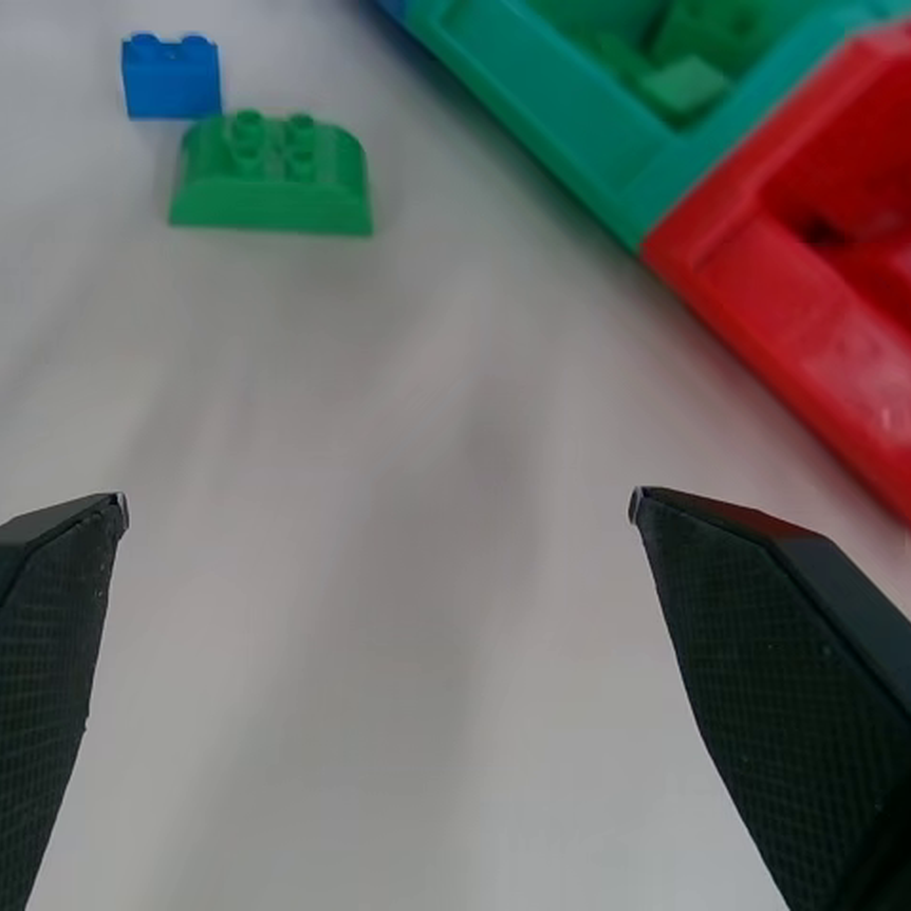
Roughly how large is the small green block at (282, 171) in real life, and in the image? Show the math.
Physical span: about 5.7 cm
Edge pixels: (178, 165), (367, 177)
Apparent span = sqrt((367 - 178)^2 + (177 - 165)^2) = 189 px
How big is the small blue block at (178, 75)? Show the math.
Physical span: about 3.1 cm
Edge pixels: (122, 75), (219, 75)
Apparent span = 219 - 122 = 97 px
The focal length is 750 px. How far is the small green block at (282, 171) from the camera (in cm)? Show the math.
Distance = focal length * physical span / apparent span = 750 * 5.7 / 189 = 22.6 cm
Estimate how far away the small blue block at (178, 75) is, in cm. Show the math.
Distance = focal length * physical span / apparent span = 750 * 3.1 / 97 = 24.0 cm
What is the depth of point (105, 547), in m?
0.10
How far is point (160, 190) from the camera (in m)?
0.24
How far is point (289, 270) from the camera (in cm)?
22.9
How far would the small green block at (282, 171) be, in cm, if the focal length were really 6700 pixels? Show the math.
Distance = focal length * physical span / apparent span = 6700 * 5.7 / 189 = 202.1 cm
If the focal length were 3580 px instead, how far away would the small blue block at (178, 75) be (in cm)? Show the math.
Distance = focal length * physical span / apparent span = 3580 * 3.1 / 97 = 114.4 cm
